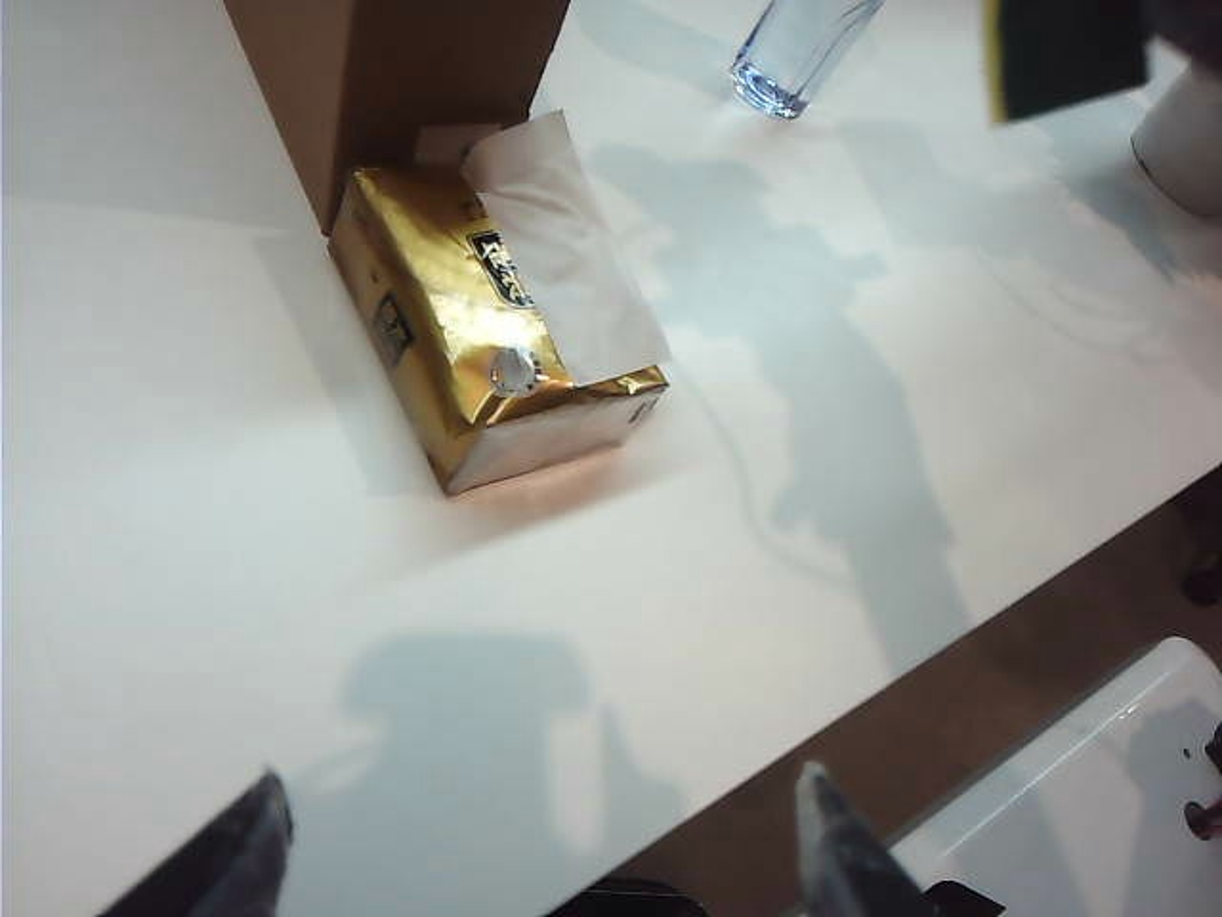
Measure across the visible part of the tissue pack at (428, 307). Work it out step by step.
Actual size: about 15.1 cm
Edges: (337, 217), (577, 455)
Size in the image = sqrt((577 - 337)^2 + (455 - 217)^2) = 338 px
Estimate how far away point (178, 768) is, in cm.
29.4
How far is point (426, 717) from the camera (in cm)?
33.4
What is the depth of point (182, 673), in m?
0.307
